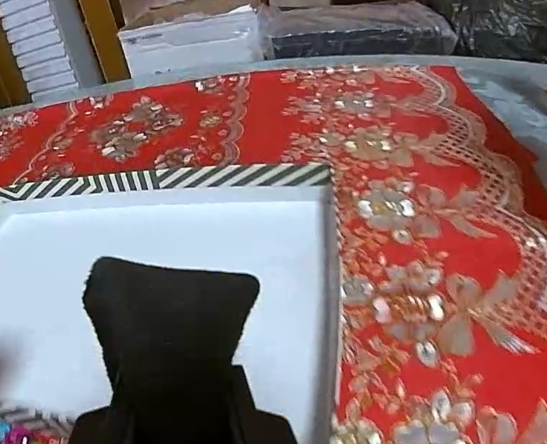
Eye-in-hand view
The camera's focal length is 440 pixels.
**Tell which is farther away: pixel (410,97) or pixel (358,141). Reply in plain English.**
Of pixel (410,97) and pixel (358,141), the camera is farther from pixel (410,97).

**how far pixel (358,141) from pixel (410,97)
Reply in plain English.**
The straight-line distance between pixel (358,141) and pixel (410,97) is 13.5 centimeters.

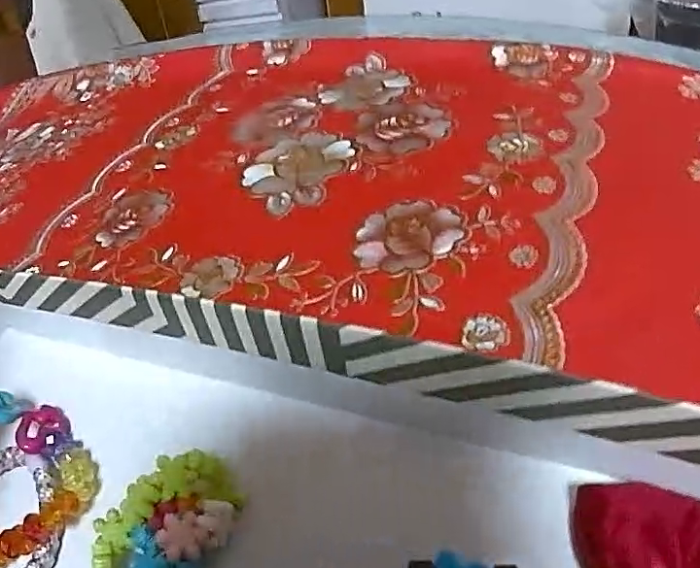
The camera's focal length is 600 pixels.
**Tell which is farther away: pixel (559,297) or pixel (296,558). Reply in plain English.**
Of pixel (559,297) and pixel (296,558), the camera is farther from pixel (559,297).

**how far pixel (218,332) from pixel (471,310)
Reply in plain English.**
The straight-line distance between pixel (218,332) and pixel (471,310) is 8.5 centimeters.

